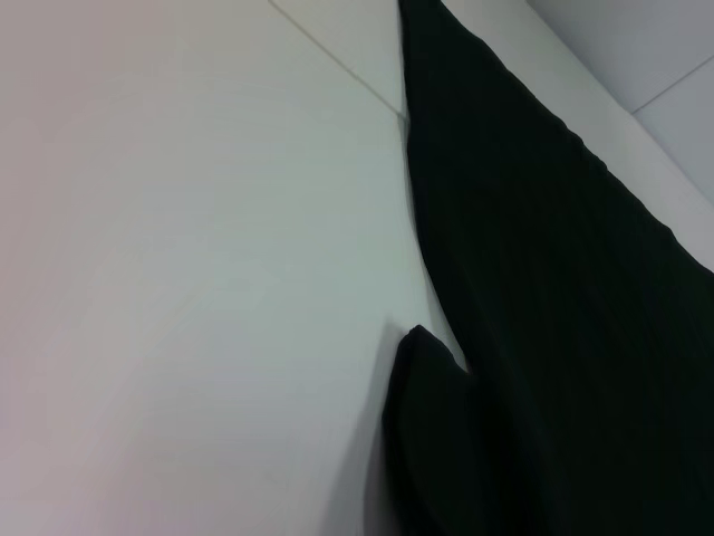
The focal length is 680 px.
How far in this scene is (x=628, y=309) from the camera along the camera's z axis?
506 millimetres

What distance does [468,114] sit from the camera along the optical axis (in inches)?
18.80

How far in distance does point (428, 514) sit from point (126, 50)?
0.197 meters

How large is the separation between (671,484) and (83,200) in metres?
0.353

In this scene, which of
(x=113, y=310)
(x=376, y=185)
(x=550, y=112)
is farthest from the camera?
(x=550, y=112)

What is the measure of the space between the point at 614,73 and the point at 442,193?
0.726m

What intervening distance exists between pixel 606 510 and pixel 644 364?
17.6 cm

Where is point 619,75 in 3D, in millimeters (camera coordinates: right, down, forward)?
(386, -282, 981)

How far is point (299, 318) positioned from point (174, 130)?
82mm

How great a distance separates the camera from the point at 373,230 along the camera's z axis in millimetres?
310

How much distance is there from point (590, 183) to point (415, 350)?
0.401 metres

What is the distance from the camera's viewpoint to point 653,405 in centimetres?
43.6

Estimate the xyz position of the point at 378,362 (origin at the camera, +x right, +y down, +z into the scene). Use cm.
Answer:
(1.1, 3.4, 25.9)

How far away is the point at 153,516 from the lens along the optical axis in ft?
0.534

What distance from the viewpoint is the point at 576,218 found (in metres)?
0.531

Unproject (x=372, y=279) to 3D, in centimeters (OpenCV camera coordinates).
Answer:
(1.0, 0.3, 28.7)

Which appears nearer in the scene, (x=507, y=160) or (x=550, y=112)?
(x=507, y=160)

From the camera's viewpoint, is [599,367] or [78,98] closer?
[78,98]

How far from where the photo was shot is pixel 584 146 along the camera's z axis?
2.134ft

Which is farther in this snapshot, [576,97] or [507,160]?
[576,97]

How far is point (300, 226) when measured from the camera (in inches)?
10.65

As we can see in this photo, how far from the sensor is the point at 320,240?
0.275m

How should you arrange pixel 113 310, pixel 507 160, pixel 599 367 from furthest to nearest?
pixel 507 160 → pixel 599 367 → pixel 113 310
